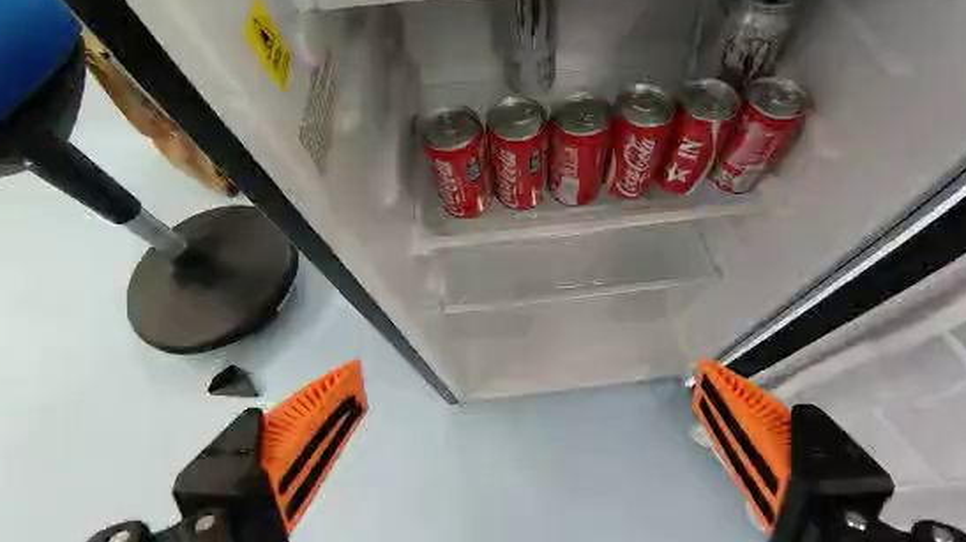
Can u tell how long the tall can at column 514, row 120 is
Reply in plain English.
4.2 in or so.
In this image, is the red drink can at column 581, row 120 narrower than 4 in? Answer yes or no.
yes
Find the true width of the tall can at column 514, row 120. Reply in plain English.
My estimate is 1.9 in.
